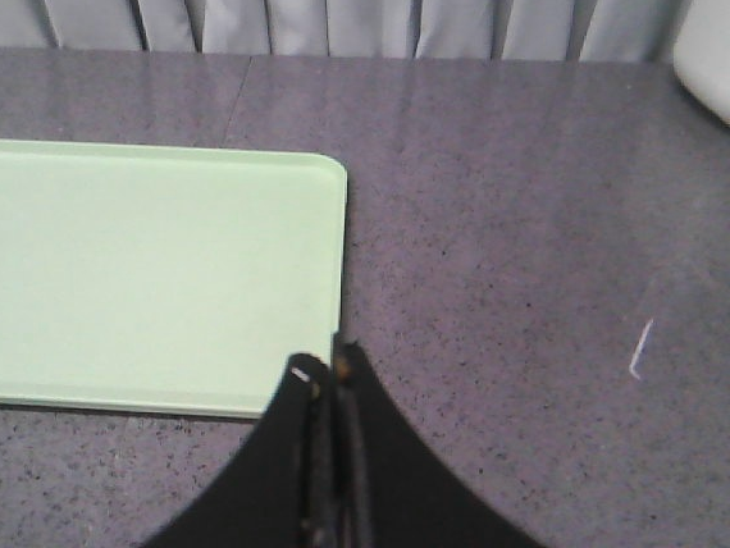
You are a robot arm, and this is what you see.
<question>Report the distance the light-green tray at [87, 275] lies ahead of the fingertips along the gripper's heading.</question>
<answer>~28.9 centimetres</answer>
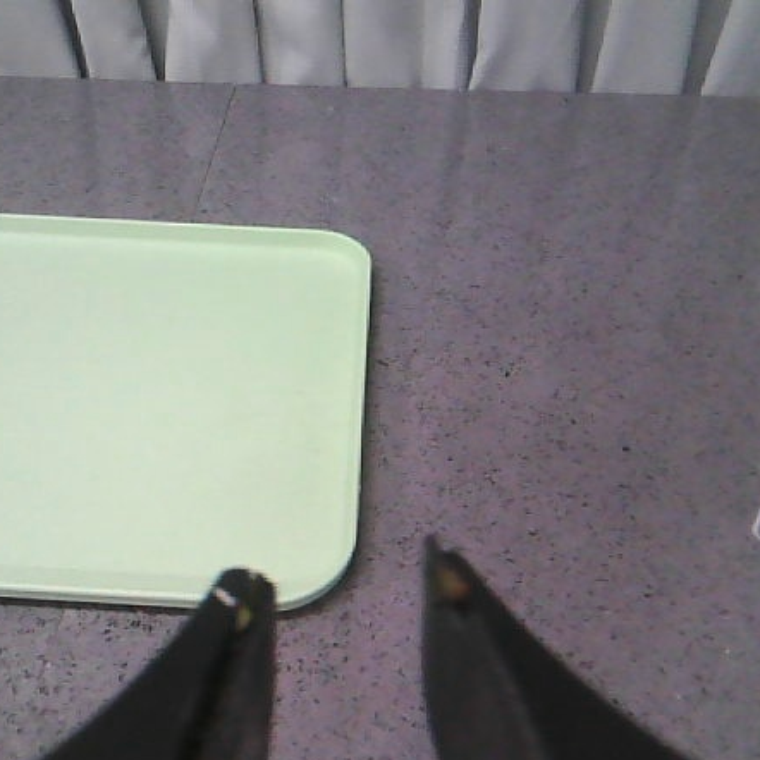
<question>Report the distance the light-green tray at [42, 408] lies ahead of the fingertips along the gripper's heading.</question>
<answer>~27.9 centimetres</answer>
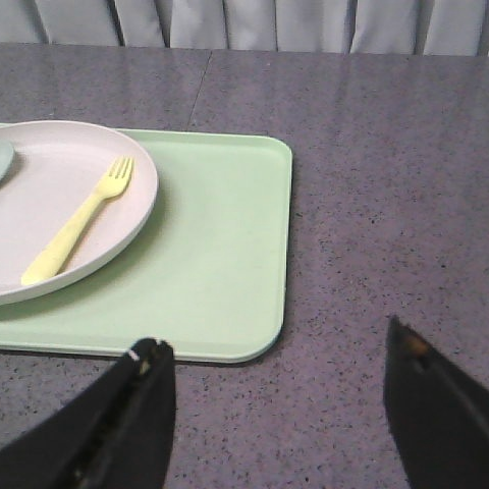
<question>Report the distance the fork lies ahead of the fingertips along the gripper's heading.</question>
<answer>~34.4 centimetres</answer>
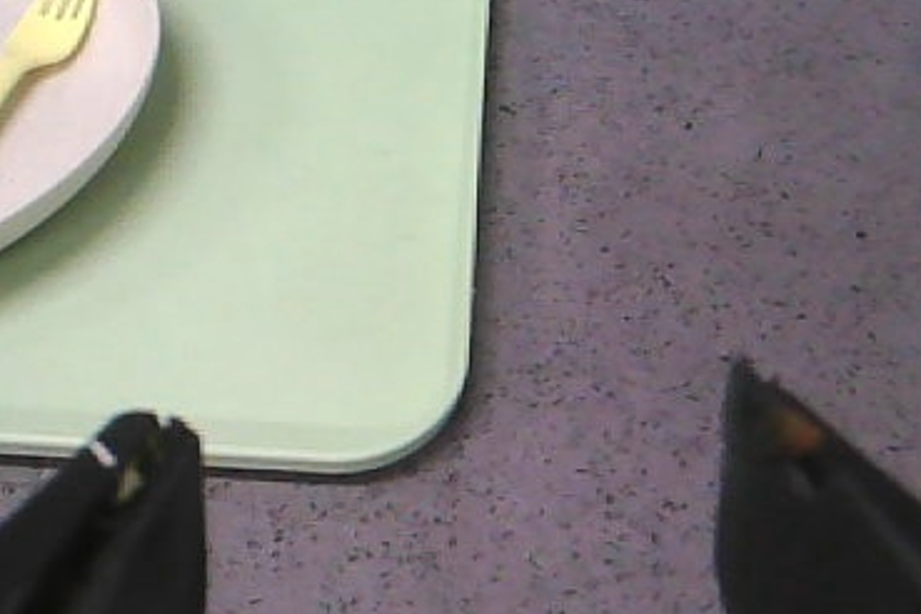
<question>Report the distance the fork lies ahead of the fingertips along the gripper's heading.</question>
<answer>~34.5 centimetres</answer>
